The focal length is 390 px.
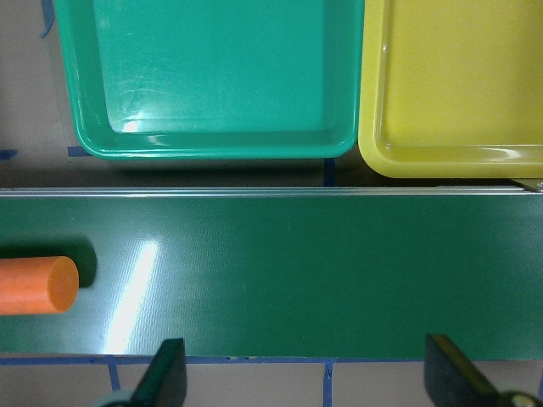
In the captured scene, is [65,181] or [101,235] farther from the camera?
[65,181]

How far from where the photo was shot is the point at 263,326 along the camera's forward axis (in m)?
0.342

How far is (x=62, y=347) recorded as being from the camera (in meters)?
0.356

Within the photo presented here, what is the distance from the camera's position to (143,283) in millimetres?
336

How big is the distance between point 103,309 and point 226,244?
126mm

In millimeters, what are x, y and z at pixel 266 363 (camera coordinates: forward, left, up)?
(439, 7, -178)

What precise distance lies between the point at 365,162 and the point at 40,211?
0.929 ft

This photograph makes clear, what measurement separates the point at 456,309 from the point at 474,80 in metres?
0.197

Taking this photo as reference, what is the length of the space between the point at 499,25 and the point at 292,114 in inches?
7.38

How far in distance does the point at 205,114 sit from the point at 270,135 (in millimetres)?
62

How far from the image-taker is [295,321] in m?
0.340

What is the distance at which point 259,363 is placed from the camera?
1.440 feet

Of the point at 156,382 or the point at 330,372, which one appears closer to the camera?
the point at 156,382

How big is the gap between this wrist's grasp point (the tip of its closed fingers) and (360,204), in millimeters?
169

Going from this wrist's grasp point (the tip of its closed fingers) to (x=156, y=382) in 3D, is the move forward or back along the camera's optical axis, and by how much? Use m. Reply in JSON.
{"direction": "back", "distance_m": 0.045}

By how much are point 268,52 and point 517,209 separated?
0.787 feet

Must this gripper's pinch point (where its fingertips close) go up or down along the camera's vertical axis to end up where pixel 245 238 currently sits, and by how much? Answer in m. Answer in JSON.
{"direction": "up", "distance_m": 0.029}

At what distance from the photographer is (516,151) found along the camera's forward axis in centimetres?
35.2

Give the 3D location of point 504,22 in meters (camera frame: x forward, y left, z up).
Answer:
(0.327, -0.193, 0.151)

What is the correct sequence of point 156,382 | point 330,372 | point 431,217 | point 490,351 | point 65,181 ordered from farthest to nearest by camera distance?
point 330,372 → point 65,181 → point 490,351 → point 431,217 → point 156,382

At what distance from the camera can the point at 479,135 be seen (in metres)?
0.355

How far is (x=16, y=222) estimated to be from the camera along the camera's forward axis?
0.325 meters

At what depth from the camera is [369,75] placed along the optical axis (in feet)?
1.045

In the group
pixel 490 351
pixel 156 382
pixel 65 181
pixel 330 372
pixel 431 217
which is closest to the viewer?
pixel 156 382

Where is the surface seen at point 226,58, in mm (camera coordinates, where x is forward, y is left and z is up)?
(345, 41, 126)

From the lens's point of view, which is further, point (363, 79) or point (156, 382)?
point (363, 79)

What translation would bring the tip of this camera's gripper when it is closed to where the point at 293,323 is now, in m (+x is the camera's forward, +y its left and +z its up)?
(0.180, -0.005, -0.046)
